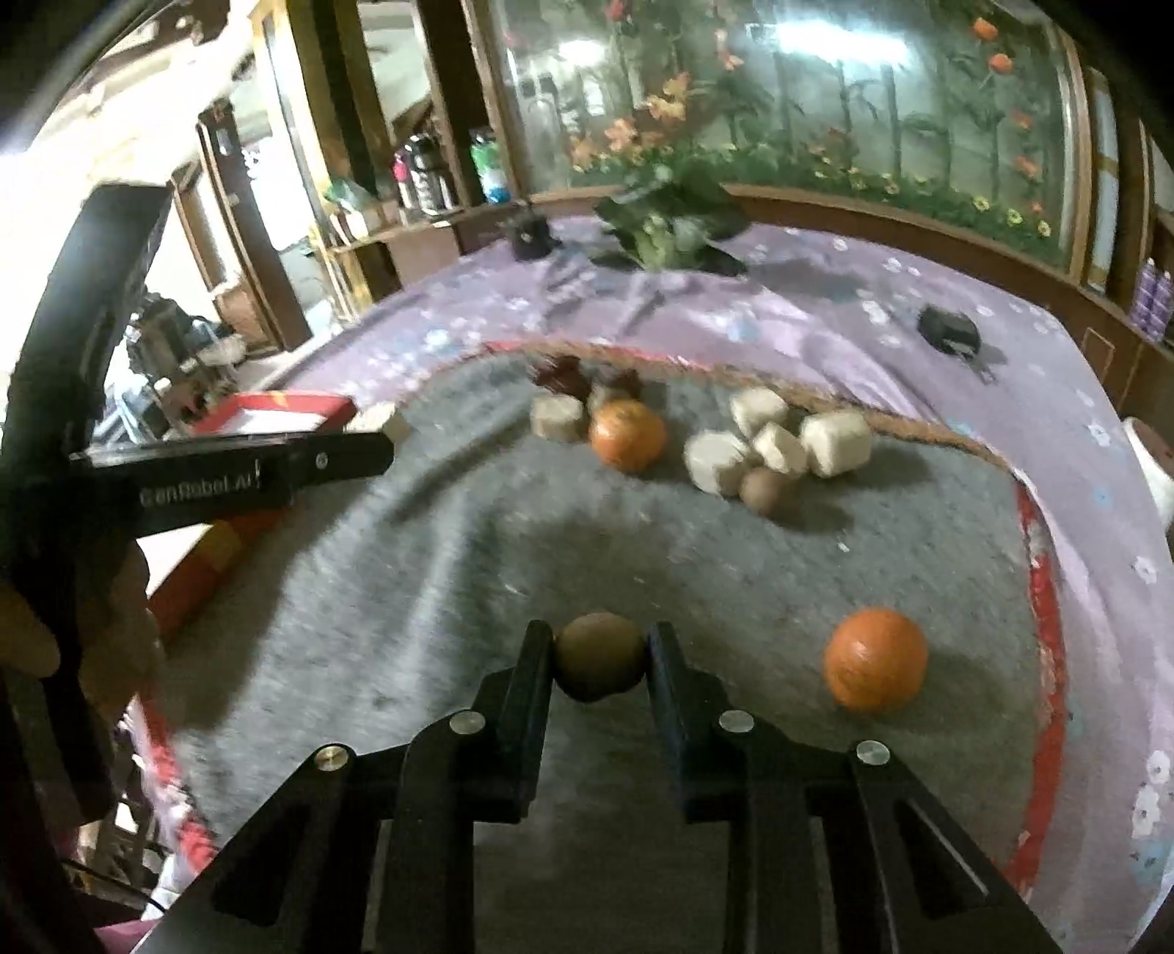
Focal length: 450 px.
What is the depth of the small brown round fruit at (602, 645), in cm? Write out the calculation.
Real size ≈ 2.2 cm
Endpoints: (602, 611), (602, 699)
Size in pixels = 699 − 611 = 88 px
Depth = focal length × real size / size in pixels = 450 × 2.2 / 88 = 11.3 cm
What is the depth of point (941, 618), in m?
0.135
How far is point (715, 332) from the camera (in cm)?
30.5
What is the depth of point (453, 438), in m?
0.257
